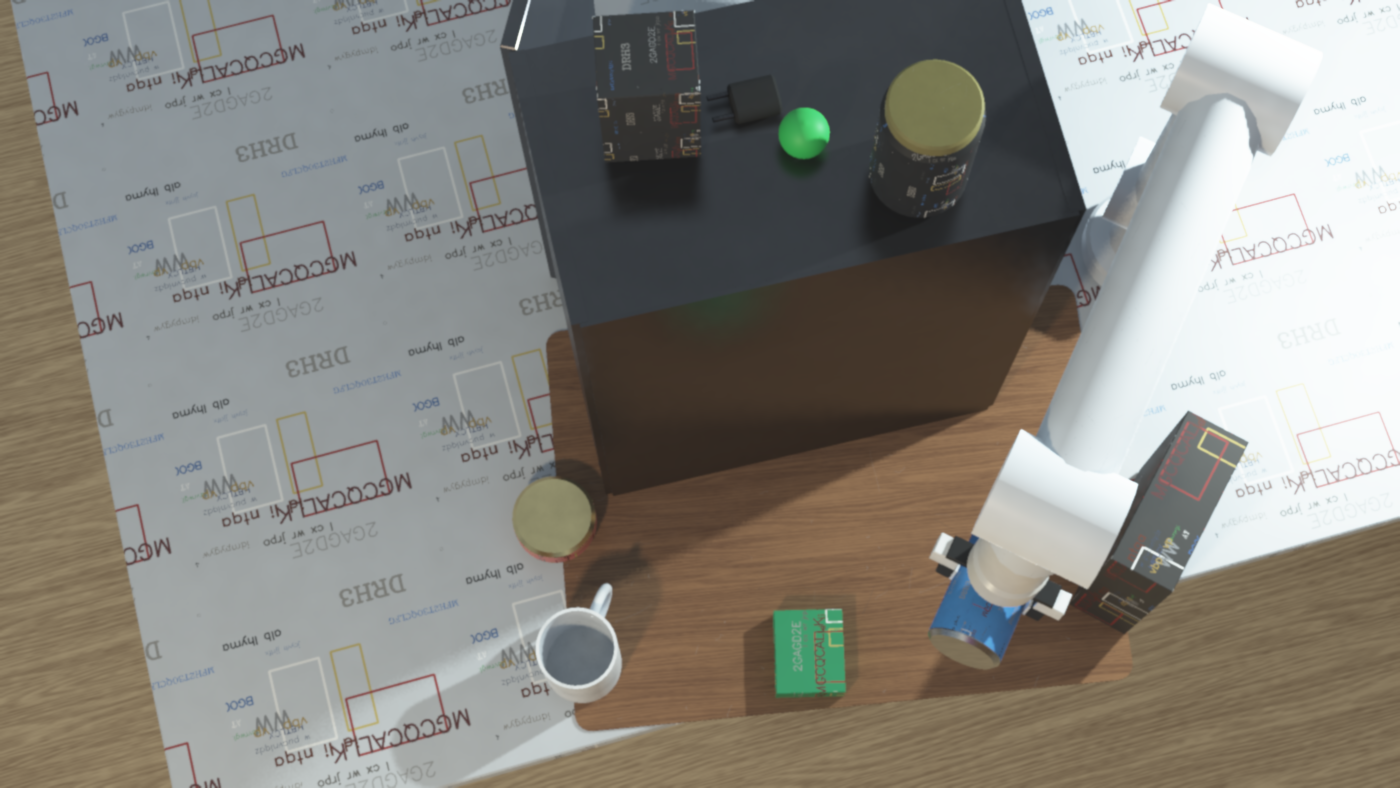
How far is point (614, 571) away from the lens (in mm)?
2110

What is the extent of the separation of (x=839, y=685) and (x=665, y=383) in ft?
1.406

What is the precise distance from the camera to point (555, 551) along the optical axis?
81.93 inches

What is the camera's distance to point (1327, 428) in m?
2.153

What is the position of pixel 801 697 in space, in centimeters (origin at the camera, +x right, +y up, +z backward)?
(10.2, -30.6, -207.3)

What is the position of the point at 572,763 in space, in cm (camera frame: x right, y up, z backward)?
(-18.3, -53.0, -294.8)

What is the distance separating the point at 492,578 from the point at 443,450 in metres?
0.147

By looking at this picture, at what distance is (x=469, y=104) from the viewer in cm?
226.1

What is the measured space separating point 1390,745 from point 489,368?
153.5cm

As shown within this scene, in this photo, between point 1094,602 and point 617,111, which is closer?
point 617,111

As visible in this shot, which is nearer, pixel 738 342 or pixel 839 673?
pixel 738 342

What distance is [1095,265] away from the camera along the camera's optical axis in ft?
7.124

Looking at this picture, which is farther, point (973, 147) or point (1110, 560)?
point (1110, 560)

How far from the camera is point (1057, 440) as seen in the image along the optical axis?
1.549 m

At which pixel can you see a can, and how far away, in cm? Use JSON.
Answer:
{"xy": [554, 519], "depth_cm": 209.0}

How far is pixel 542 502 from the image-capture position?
2.095 meters

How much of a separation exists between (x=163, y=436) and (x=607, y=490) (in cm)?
47.2

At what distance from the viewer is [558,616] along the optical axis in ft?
6.566
